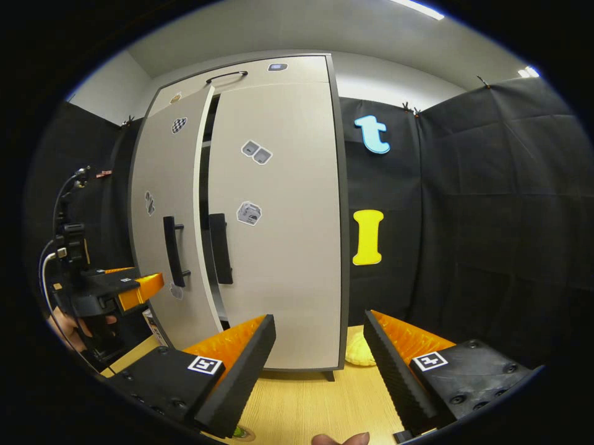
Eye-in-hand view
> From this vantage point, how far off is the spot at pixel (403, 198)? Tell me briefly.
It's 983 mm away.
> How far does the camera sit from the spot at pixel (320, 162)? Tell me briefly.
It's about 348 mm away.
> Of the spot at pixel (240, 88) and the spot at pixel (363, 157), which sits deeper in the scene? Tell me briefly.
The spot at pixel (363, 157), I'd say.
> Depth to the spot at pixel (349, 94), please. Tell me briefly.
It's roughly 978 mm from the lens.
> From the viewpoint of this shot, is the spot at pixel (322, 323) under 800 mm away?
yes
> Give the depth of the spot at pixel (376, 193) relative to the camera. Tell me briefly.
Roughly 976 mm.
